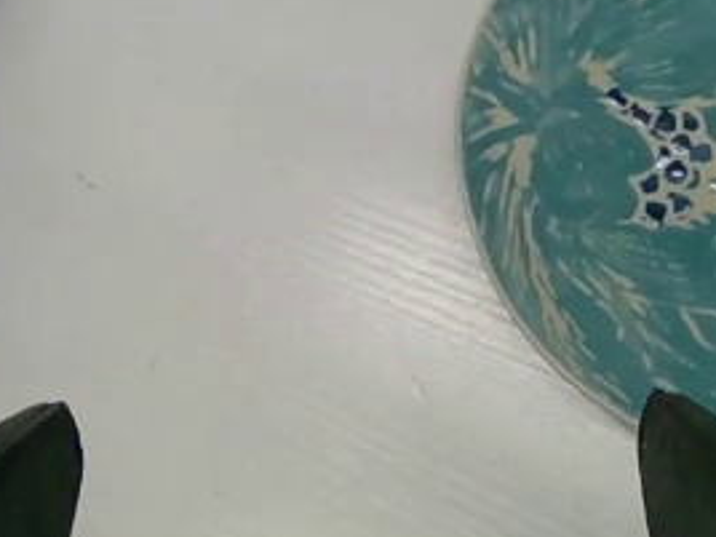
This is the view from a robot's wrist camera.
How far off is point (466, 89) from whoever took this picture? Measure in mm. 332mm
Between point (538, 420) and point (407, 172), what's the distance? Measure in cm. 9.7cm
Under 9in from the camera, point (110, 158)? no
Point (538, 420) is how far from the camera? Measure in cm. 32.0cm
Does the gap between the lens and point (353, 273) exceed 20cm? yes
